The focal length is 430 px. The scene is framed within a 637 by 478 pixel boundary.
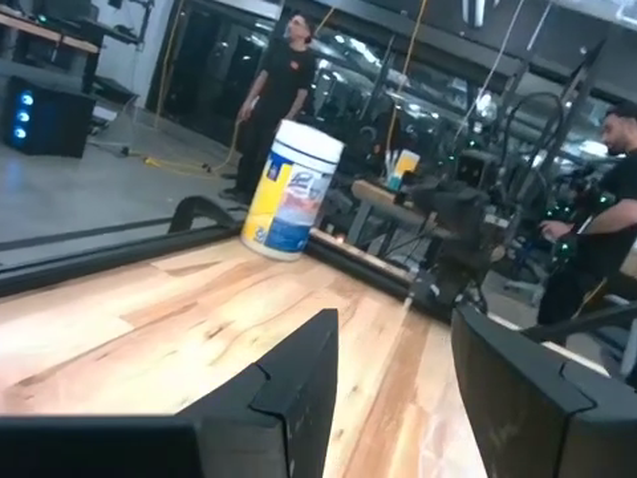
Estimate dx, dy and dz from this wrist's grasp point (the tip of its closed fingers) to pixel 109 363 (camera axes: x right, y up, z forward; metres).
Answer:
(-0.187, -0.079, 0.252)

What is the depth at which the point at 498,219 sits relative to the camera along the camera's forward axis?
55.3cm

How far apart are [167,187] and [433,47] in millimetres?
3162

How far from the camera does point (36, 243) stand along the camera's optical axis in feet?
7.113

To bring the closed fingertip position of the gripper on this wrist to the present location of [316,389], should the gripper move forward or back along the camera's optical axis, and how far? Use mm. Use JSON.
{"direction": "back", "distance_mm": 32}

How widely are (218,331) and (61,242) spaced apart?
215.7 cm

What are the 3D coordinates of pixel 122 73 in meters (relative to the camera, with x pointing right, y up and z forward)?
(-2.210, 1.879, 5.115)

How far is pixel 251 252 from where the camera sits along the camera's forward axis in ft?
2.304

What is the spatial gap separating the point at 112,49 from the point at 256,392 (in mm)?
5781

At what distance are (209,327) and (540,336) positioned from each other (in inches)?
20.78

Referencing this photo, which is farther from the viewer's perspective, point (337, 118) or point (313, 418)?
point (337, 118)

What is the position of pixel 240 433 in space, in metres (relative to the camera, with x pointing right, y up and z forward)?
(-0.007, -0.019, 0.042)

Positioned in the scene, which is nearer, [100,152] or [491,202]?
[491,202]

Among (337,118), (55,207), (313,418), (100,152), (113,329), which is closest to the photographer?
(313,418)

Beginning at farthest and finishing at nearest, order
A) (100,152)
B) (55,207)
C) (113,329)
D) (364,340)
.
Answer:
(100,152), (55,207), (364,340), (113,329)

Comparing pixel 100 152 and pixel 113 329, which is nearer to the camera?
pixel 113 329

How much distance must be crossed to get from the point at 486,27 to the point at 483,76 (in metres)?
0.505

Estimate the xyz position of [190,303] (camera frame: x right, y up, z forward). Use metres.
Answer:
(-0.140, -0.071, 0.491)

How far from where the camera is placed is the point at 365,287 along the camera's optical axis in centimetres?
74.6

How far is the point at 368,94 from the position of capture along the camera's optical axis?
4.873m

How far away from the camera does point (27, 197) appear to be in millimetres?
2594

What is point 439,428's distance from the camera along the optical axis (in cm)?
43.1

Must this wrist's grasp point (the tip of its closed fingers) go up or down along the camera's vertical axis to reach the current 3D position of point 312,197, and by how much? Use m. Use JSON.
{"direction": "up", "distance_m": 0.086}

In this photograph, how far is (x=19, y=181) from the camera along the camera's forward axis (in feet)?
9.058

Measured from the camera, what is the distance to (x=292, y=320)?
53.7cm

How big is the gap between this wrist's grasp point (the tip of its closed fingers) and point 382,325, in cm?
53.1

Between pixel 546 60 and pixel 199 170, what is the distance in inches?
149.74
